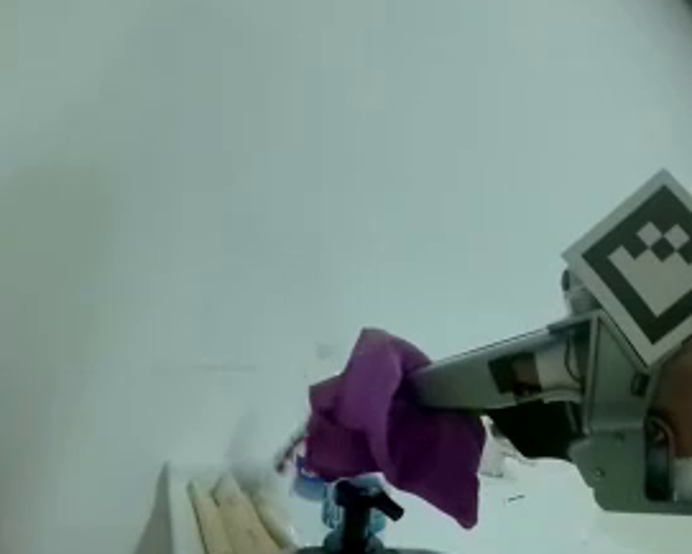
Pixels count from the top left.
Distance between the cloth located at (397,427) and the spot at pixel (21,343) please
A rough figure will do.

about 43cm

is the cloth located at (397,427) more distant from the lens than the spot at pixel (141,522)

no

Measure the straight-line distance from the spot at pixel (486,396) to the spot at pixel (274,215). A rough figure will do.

about 38cm

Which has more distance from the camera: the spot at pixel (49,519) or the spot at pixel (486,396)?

the spot at pixel (49,519)

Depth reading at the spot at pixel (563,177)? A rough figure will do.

about 76cm

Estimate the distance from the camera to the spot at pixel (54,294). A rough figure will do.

about 39cm

